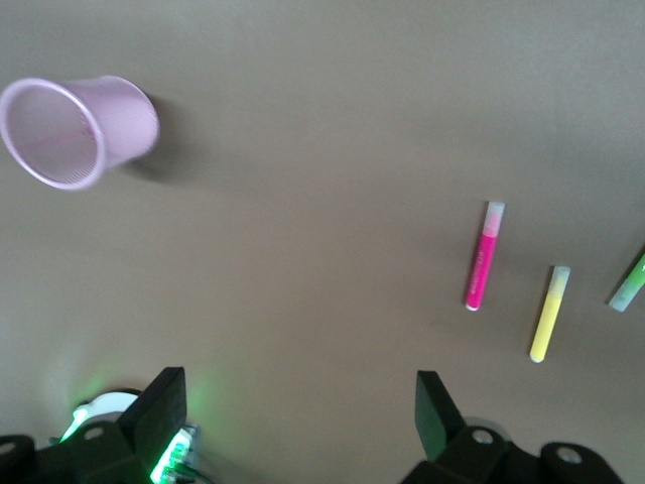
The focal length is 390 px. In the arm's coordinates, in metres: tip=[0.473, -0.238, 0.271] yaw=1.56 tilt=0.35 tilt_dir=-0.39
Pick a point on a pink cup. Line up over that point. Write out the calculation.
Pink cup: at (71, 130)
Spot straight below the gripper: (349, 199)
Offset right in the image ≈ -0.278 m
Offset up in the image ≈ 0.077 m
Image right, in the arm's axes = (cos(yaw), sin(yaw)) = (cos(1.56), sin(1.56)) = (0.011, 1.000)
Image up, in the arm's axes = (-sin(yaw), cos(yaw)) = (-1.000, 0.011)
Move = offset right × image right + offset up × image up = -0.278 × (0.011, 1.000) + 0.077 × (-1.000, 0.011) = (-0.080, -0.277) m
Goal = tip + move = (0.473, -0.238) + (-0.080, -0.277) = (0.393, -0.515) m
Length of the move = √((-0.080)² + (-0.277)²) = 0.288 m
Lined up before moving (within 0.02 m)? 0.288 ≥ 0.02, so no
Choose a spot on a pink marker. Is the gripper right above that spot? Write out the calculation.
Pink marker: at (496, 207)
Spot straight below the gripper: (349, 199)
Offset right in the image ≈ 0.151 m
Offset up in the image ≈ -0.003 m
Image right, in the arm's axes = (cos(yaw), sin(yaw)) = (cos(1.56), sin(1.56)) = (0.011, 1.000)
Image up, in the arm's axes = (-sin(yaw), cos(yaw)) = (-1.000, 0.011)
Move = offset right × image right + offset up × image up = 0.151 × (0.011, 1.000) + (-0.003) × (-1.000, 0.011) = (0.005, 0.151) m
Goal = tip + move = (0.473, -0.238) + (0.005, 0.151) = (0.478, -0.087) m
Length of the move = √(0.005² + 0.151²) = 0.151 m
Lined up (within 0.02 m)? 0.151 ≥ 0.02, so no
